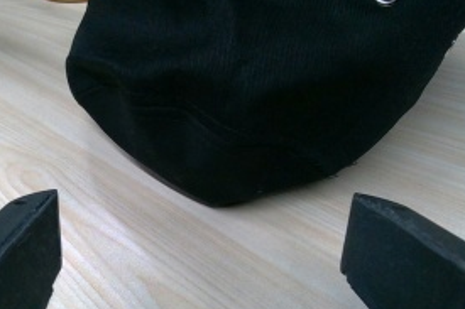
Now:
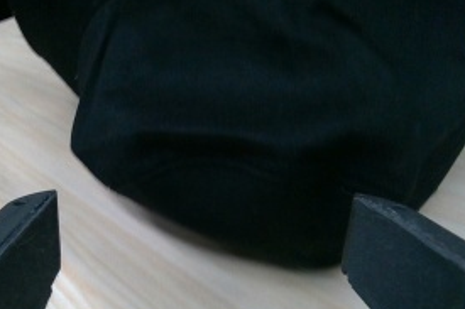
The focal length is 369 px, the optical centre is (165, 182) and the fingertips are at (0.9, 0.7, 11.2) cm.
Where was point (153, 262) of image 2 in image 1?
[143, 196]
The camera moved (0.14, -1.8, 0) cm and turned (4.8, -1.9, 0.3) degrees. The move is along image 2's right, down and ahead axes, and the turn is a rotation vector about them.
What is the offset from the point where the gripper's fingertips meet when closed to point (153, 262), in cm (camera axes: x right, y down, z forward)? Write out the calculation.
Same point in image 1: (143, 196)
Lens distortion: small
Corrected for the turn = (143, 196) rotated by (-4.8, 1.9, -0.3) degrees = (155, 227)
Shift in y = 227 − 262 = -35 px
Pixels from centre = 227 − 182 = 45 px
Depth = (focal length × move down − pixels from centre × move ahead) / shift = (369 × (-1.8) − 45 × 0) / (-35) = (-664.2 − 0) / (-35) = -664.2 / (-35) = 19.0 cm
Right of the camera = (x − centre x) × depth / focal length = (153 − 165) × 19.0 / 369 = -0.6 cm
Down from the camera = (y − centre y) × depth / focal length = (262 − 182) × 19.0 / 369 = 4.1 cm
Offset = (right, down, depth) − fingertips = (-0.6, 4.1, 19.0) − (0.9, 0.7, 11.2) = (-1.5, 3.4, 7.8) cm
Between the fingers? no
